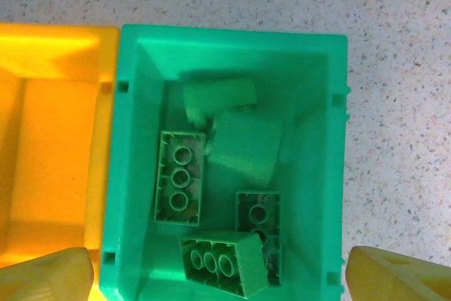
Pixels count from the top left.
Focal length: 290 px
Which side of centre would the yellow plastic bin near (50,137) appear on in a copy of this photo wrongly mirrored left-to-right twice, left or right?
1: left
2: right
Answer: 1
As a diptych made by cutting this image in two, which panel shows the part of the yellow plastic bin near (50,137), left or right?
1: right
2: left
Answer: 2
